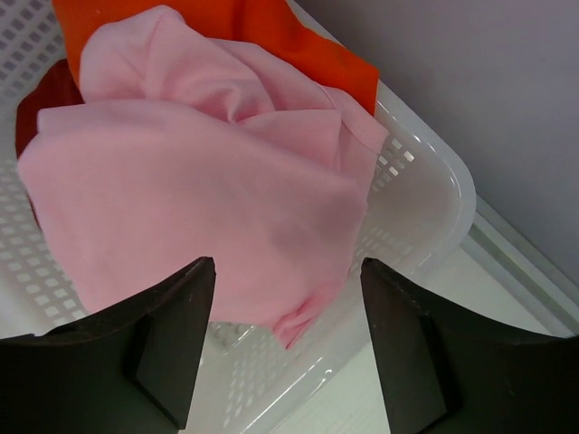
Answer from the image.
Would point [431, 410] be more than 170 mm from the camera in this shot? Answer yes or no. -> No.
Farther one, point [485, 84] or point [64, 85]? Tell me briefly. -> Point [64, 85] is the farther one.
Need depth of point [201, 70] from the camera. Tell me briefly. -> I'd estimate 165 mm.
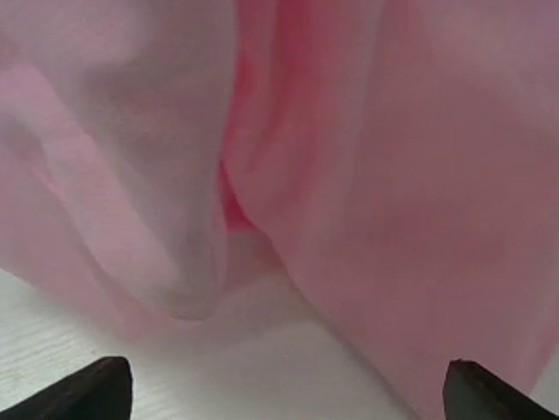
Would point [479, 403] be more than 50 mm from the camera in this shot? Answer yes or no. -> Yes.
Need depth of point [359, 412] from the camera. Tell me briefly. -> I'd estimate 299 mm.
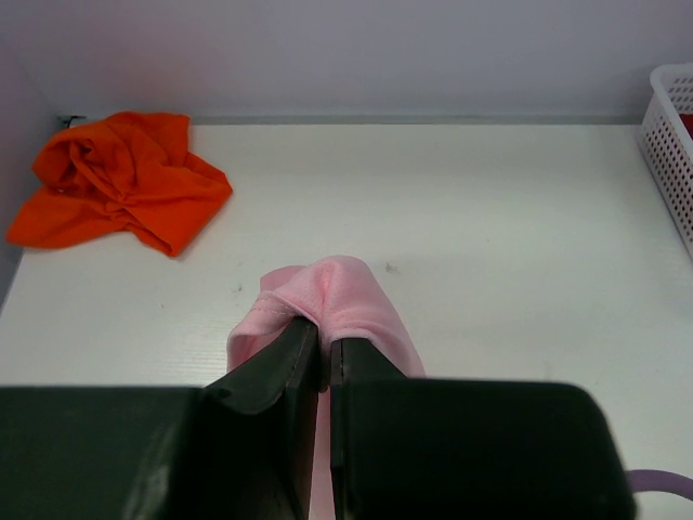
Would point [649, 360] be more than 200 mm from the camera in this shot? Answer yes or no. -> Yes.
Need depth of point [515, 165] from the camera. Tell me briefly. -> I'd estimate 633 mm.
